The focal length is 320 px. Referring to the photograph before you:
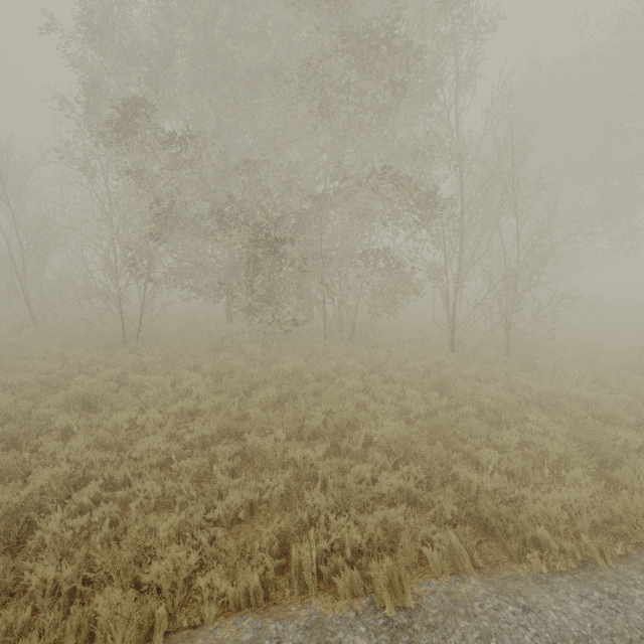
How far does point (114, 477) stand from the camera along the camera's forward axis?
18.2 ft

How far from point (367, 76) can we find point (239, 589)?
11.6 meters

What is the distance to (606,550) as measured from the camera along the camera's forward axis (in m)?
3.80

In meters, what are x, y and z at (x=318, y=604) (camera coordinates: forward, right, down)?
(3.48, -0.04, 3.05)

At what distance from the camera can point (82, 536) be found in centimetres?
434

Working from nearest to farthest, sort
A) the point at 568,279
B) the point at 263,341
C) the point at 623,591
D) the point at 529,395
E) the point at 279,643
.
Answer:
the point at 279,643
the point at 623,591
the point at 529,395
the point at 263,341
the point at 568,279

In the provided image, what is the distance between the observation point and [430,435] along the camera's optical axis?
6516mm

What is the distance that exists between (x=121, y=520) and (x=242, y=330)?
9707 mm

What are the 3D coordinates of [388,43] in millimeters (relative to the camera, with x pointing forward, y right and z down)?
(8070, 1677, -6973)

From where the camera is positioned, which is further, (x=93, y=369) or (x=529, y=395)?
(x=93, y=369)

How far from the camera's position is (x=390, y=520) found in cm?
423

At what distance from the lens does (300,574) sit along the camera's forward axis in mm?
3838

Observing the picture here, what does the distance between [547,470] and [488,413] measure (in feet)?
7.39

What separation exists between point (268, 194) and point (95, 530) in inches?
364

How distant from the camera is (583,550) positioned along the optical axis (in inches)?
153

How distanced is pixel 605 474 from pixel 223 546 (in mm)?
6587

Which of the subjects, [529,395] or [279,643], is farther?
[529,395]

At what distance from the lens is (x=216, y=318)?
16297 millimetres

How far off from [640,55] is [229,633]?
29.3 metres

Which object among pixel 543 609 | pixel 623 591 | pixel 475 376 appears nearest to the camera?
pixel 543 609

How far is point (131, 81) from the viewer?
43.9 ft

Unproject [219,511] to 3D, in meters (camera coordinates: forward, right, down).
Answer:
(4.44, -1.41, 2.62)

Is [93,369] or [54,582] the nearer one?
[54,582]
